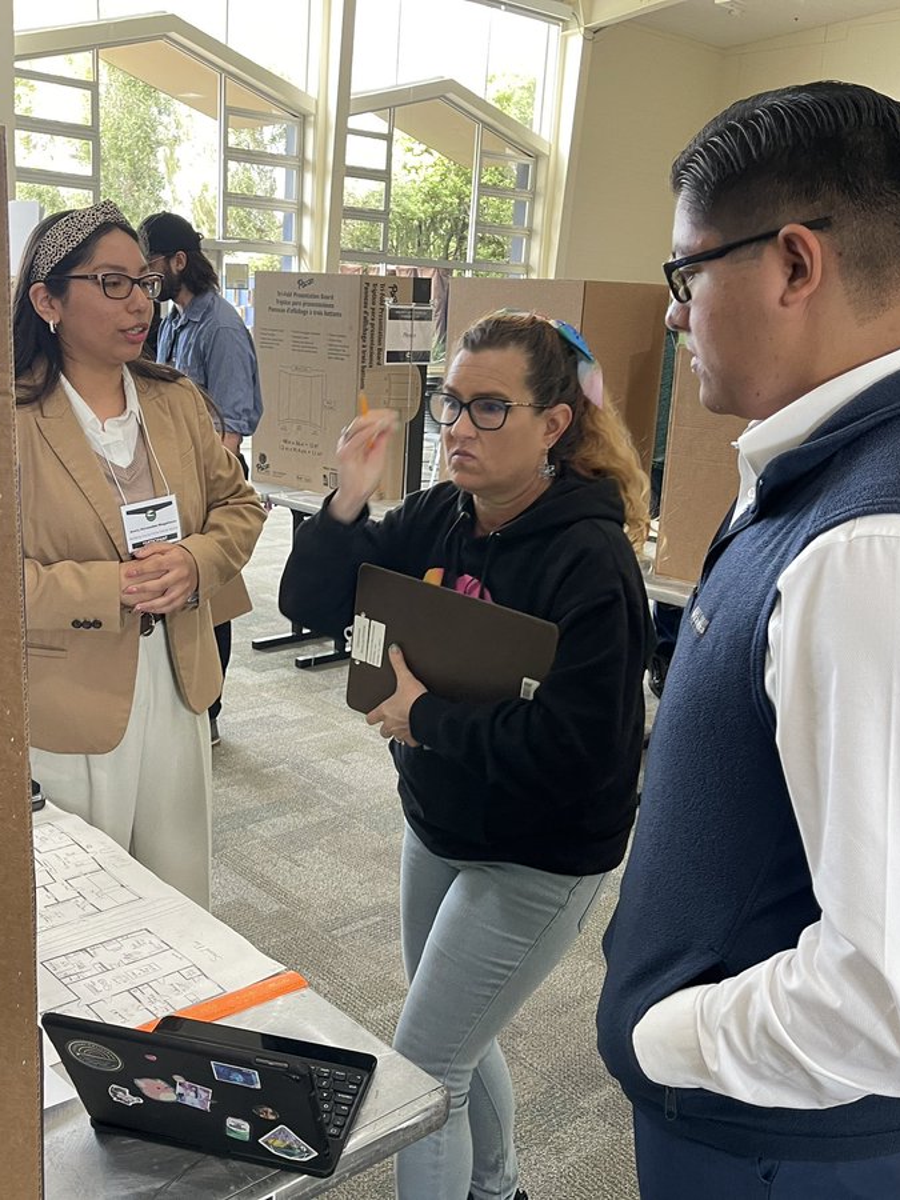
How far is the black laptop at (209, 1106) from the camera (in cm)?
77.5
